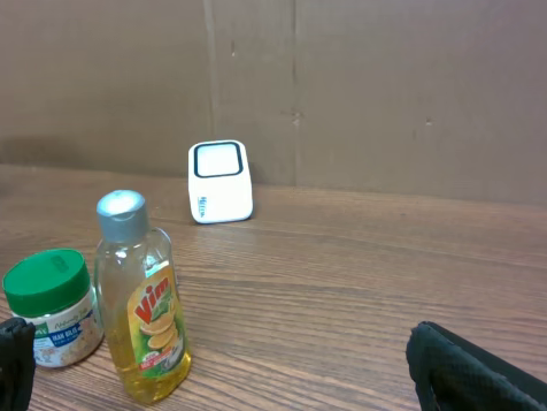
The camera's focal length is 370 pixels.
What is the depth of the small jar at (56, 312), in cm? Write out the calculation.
Real size ≈ 10.1 cm
Opposite edges: (37, 253), (73, 363)
Size in the image = √((73 − 37)² + (363 − 253)²) = 116 px
Distance from the camera = focal length × real size / size in the image = 370 × 10.1 / 116 = 32.2 cm
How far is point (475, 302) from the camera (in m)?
0.359
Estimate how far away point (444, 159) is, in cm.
54.2
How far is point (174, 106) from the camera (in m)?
0.678
